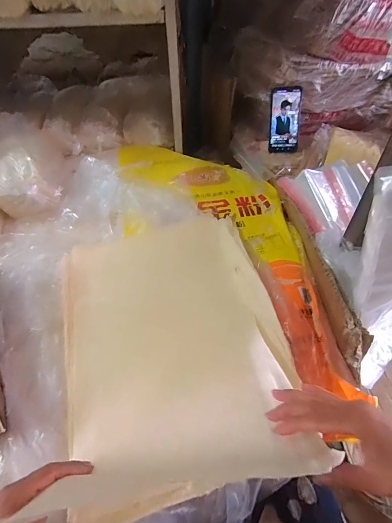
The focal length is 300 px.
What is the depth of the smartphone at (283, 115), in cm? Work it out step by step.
Edge pixels: (287, 86), (283, 152)
Actual size across the line of sight ~ 17.2 cm
Apparent size = sqrt((287 - 283)**2 + (152 - 86)**2) = 66 px
Depth = focal length * actual size / apparent size = 300 * 17.2 / 66 = 78.2 cm
